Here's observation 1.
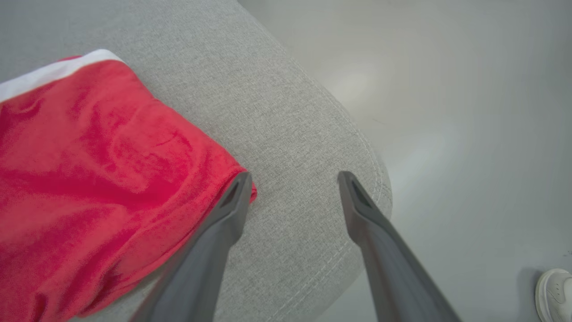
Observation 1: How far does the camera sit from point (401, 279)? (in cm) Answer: 6.2
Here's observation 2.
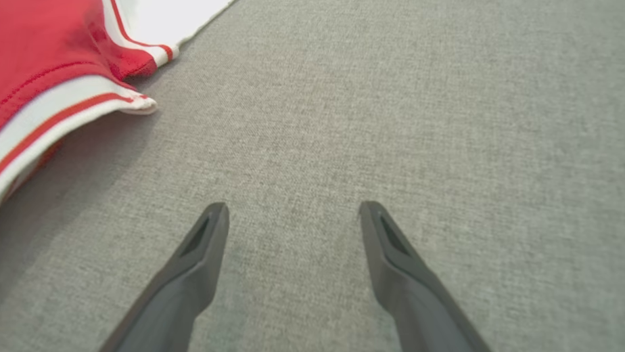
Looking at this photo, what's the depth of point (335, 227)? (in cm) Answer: 10.8
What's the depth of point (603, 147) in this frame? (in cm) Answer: 12.0
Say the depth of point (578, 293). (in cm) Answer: 9.3
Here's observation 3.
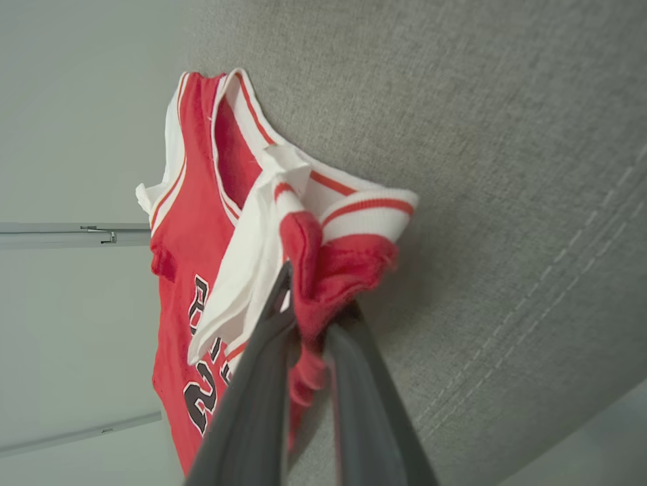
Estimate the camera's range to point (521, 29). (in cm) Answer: 8.0
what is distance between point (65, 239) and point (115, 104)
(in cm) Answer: 29.9
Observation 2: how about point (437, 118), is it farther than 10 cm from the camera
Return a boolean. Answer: True
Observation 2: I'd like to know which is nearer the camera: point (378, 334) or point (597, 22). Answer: point (378, 334)
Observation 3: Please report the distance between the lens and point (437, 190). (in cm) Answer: 10.7
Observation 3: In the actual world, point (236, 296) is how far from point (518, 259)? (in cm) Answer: 11.0
